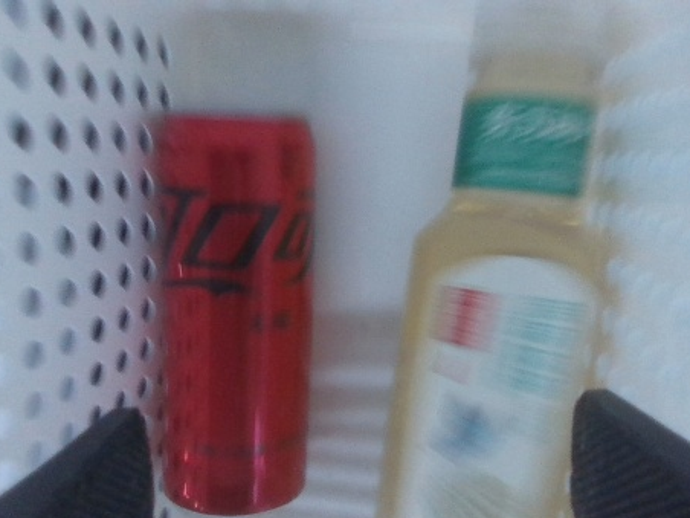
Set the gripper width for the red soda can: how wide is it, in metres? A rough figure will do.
0.05 m
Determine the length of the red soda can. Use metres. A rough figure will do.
0.13 m
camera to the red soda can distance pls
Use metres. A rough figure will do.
0.23 m
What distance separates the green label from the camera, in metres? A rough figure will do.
0.20 m
